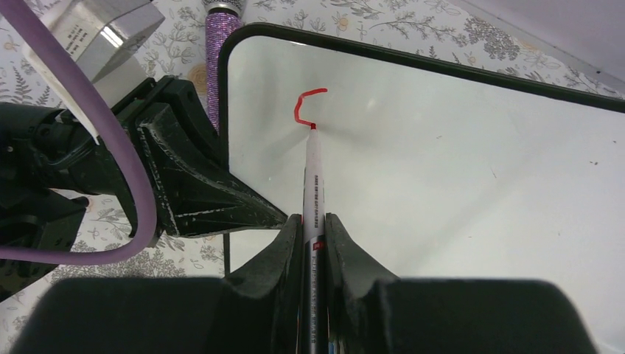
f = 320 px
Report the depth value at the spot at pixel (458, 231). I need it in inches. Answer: Maybe 9.0 inches.
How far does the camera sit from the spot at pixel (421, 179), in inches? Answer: About 8.0 inches from the camera.
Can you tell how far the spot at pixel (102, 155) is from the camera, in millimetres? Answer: About 173 millimetres.
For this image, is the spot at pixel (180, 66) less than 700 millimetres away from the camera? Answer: yes
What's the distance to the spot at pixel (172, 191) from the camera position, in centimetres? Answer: 20.2 centimetres or so.
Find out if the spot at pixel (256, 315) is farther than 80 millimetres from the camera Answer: no
